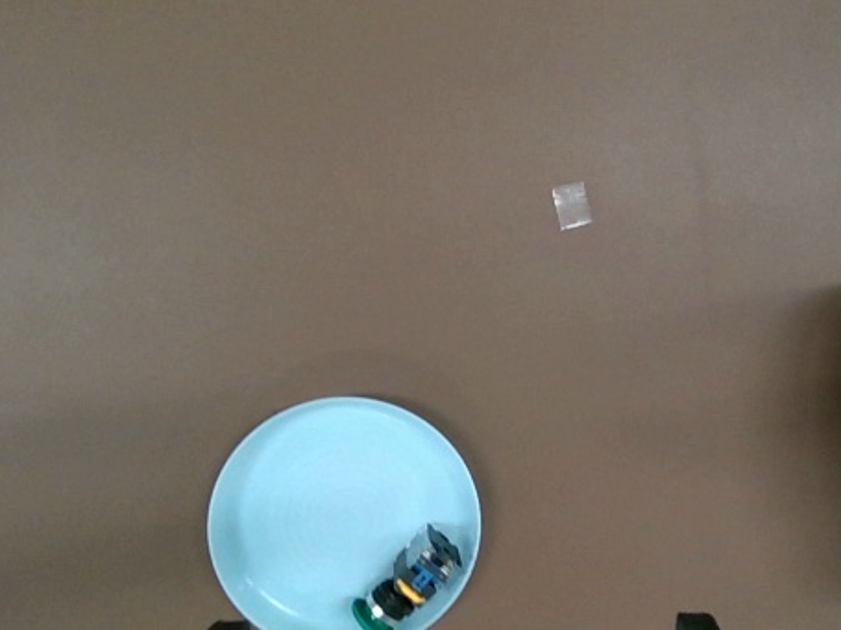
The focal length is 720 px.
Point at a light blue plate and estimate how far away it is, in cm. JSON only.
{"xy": [333, 483], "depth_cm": 50.6}
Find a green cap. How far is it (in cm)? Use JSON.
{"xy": [363, 612], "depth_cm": 49.3}
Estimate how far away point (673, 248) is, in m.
0.518
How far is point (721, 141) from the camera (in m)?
0.513
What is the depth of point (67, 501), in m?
0.487
